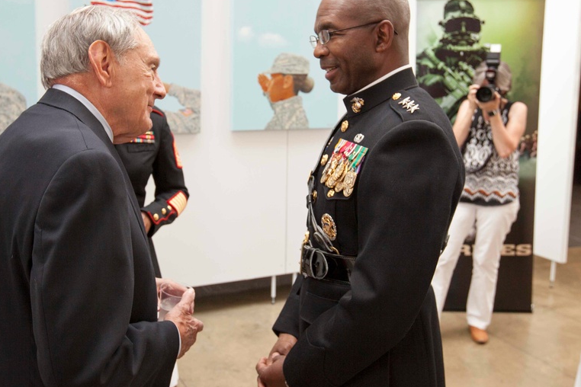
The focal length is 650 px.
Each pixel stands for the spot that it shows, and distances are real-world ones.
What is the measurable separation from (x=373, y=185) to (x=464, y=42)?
11.8 ft

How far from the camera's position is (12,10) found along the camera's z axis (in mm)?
3896

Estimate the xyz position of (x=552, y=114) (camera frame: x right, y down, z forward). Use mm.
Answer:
(2363, -712, 6045)

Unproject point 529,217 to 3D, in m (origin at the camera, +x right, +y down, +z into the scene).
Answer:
(1.82, 0.18, 5.07)

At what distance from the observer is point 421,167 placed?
152 centimetres

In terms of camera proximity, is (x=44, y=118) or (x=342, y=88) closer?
(x=44, y=118)

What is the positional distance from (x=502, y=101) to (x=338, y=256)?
3.07 metres

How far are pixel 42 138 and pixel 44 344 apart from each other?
404 millimetres

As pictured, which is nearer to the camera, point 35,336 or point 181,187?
point 35,336

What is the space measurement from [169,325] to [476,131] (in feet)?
11.2

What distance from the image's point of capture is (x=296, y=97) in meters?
5.09

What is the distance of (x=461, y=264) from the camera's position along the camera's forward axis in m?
5.04

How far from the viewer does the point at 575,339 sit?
468 cm

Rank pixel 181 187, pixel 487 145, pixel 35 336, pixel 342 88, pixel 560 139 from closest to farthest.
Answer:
1. pixel 35 336
2. pixel 342 88
3. pixel 181 187
4. pixel 487 145
5. pixel 560 139

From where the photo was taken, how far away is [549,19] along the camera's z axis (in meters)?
6.05

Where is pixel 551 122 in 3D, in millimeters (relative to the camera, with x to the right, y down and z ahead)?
(2359, -644, 6051)

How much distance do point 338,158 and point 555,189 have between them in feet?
16.0

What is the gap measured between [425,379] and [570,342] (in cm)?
333

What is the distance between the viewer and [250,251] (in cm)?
510

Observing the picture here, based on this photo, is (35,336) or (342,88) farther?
(342,88)

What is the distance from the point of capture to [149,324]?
1.40m

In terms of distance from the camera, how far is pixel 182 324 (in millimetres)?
1518

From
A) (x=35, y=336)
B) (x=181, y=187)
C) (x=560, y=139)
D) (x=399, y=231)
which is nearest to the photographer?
(x=35, y=336)
